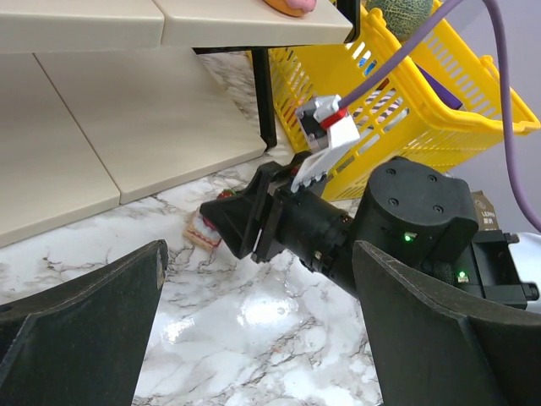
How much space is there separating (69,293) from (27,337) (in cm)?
2.1

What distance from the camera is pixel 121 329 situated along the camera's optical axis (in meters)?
0.11

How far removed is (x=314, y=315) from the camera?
16.72 inches

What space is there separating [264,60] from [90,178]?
295mm

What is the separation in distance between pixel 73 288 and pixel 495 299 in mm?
250

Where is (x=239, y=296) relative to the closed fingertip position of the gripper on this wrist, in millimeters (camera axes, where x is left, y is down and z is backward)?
(32, 86, -240)

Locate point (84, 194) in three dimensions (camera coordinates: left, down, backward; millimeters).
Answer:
(191, -12, -335)

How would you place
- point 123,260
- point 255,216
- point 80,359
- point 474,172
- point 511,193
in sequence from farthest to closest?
point 474,172 → point 511,193 → point 255,216 → point 123,260 → point 80,359

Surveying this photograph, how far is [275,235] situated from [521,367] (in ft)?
0.80

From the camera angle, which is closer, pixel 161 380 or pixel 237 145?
pixel 161 380

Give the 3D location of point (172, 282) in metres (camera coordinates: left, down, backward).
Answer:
(0.109, 0.081, -0.359)

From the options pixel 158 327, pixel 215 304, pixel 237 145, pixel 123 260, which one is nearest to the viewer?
pixel 123 260

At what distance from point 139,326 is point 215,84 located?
1.547 ft

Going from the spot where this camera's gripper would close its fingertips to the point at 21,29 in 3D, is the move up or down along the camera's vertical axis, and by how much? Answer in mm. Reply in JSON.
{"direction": "up", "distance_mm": 95}

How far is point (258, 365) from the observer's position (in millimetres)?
358

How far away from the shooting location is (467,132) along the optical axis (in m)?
0.39

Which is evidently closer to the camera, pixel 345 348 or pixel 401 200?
pixel 401 200

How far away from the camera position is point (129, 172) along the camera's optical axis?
14.67 inches

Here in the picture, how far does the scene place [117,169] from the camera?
367 mm

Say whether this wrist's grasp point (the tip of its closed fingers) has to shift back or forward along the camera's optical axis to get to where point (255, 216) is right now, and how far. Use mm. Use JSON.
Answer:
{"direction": "forward", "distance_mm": 142}

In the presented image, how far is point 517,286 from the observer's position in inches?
8.90

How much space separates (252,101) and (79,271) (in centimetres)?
39.9

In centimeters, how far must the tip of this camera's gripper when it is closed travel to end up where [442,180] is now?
13.6

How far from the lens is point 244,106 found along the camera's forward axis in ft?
1.87

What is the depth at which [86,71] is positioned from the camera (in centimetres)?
41.5

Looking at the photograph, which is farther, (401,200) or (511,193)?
(511,193)

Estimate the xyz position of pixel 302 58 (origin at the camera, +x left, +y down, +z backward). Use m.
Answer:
(-0.046, -0.229, -0.510)
